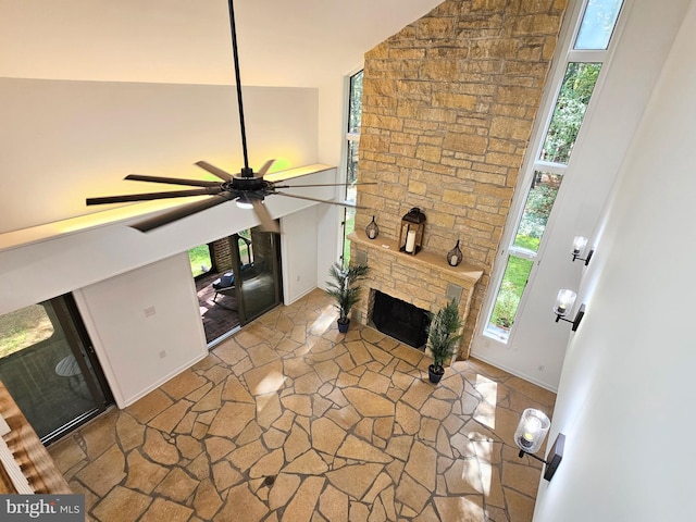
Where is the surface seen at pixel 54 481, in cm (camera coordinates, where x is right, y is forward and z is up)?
(-221, 259, -166)

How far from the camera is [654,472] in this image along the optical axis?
949 millimetres

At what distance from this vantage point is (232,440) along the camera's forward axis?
480cm

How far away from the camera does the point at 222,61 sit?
4.09m

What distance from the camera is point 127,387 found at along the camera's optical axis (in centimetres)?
515

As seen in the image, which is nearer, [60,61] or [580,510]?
[580,510]

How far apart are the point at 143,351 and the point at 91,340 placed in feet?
2.46

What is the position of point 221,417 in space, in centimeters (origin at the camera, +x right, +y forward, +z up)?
(-189, 512, -233)

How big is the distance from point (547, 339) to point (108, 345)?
6618 mm

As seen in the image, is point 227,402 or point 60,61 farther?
point 227,402

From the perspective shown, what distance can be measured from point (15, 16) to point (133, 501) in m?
4.90

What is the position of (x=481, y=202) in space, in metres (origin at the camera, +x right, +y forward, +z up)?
(2.03, 5.22, 0.88)

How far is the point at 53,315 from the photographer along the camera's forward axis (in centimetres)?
427

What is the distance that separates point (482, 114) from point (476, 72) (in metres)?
0.55

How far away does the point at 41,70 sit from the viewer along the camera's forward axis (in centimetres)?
324

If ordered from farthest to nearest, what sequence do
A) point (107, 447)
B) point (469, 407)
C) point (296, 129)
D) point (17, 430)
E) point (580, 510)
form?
point (296, 129) → point (469, 407) → point (107, 447) → point (17, 430) → point (580, 510)

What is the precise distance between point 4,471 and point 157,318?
136 inches

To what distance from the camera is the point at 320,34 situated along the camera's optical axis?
4.37 meters

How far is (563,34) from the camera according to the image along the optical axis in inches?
167

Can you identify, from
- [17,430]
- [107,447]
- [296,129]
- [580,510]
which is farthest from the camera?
[296,129]

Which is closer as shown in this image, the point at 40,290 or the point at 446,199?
the point at 40,290

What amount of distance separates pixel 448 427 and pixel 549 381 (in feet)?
6.83

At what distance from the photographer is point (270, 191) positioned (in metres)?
2.48
